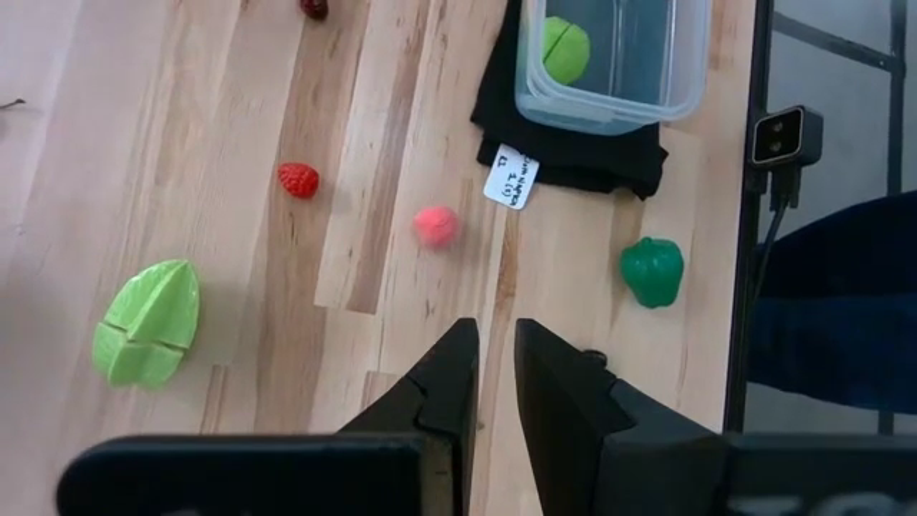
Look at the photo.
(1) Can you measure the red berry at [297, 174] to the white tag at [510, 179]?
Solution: About 6.3 in
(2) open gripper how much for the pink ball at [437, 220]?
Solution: About 1.2 in
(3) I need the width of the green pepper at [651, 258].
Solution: About 1.8 in
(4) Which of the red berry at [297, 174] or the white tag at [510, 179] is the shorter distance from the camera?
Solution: The red berry
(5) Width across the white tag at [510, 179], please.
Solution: About 1.4 in
